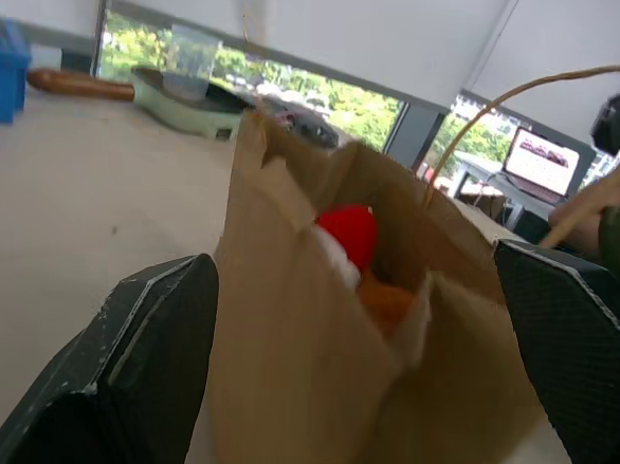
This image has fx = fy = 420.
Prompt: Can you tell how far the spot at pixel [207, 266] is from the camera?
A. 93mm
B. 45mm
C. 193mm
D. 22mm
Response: A

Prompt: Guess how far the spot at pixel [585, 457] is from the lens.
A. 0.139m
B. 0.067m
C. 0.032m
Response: B

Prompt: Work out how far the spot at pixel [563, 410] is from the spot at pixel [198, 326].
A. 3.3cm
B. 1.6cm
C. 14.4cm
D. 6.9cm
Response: D

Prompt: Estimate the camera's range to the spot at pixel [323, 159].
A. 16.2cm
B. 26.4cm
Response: B

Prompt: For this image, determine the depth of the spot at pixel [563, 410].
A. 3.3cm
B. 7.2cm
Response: B

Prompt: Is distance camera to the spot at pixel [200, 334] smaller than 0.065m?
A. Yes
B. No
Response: B

